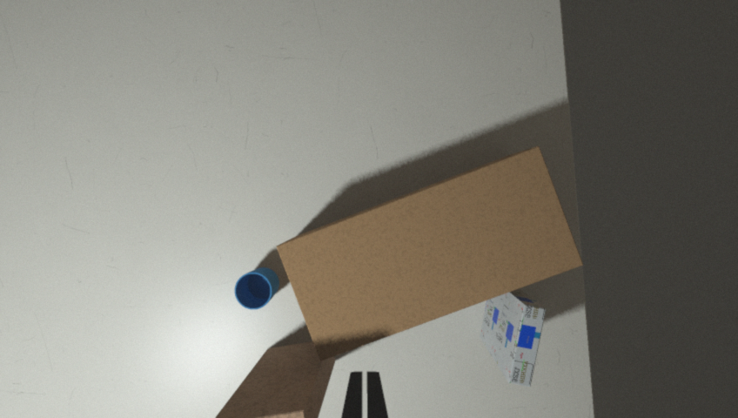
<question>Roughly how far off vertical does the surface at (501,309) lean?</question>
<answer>0 deg</answer>
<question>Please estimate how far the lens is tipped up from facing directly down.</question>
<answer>3 deg</answer>
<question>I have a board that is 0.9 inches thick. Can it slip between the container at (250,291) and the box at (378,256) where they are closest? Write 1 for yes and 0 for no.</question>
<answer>1</answer>
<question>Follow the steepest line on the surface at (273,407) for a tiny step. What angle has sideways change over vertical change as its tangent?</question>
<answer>0 deg</answer>
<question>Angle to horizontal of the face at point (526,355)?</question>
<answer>0 deg</answer>
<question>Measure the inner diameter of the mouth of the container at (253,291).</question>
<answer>1.4 inches</answer>
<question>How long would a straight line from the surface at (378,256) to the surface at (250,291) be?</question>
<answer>7.1 inches</answer>
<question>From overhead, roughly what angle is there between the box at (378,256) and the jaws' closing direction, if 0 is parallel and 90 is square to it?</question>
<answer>21 deg</answer>
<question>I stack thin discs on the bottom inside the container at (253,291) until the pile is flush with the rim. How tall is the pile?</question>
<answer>1.5 inches</answer>
